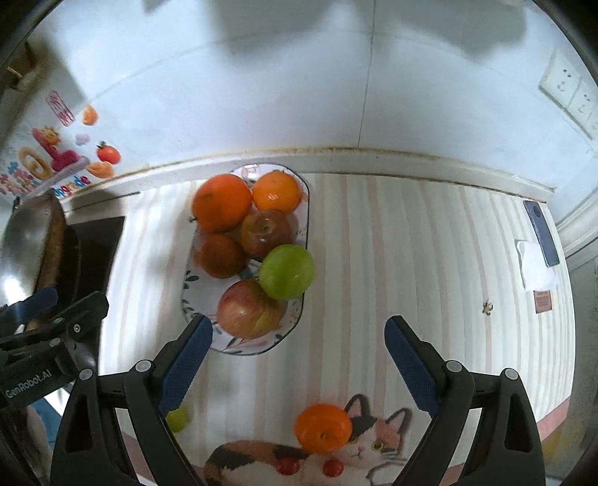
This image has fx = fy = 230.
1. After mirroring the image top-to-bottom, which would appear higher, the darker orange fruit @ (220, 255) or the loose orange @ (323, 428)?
The loose orange
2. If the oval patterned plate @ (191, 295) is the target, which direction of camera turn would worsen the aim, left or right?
Right
